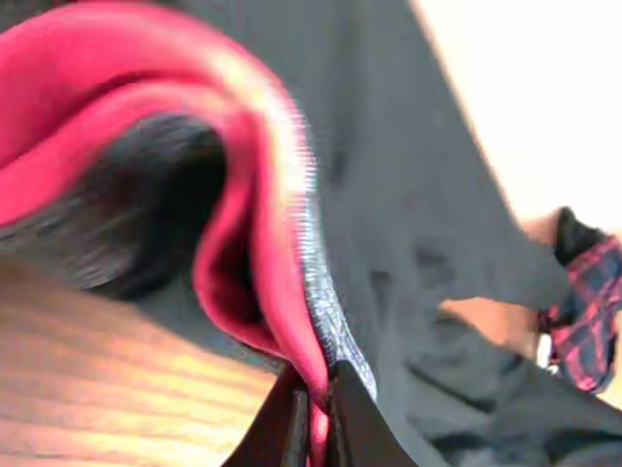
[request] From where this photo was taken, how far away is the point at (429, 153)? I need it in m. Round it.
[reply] 0.29 meters.
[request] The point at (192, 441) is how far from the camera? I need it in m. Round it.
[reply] 0.16 meters.
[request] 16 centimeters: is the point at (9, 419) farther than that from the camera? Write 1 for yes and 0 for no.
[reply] 0
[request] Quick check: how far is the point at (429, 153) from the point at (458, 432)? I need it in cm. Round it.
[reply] 25 centimeters.
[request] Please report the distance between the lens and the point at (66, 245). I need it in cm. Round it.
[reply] 11 centimeters.
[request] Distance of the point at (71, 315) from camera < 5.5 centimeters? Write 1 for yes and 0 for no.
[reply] 0
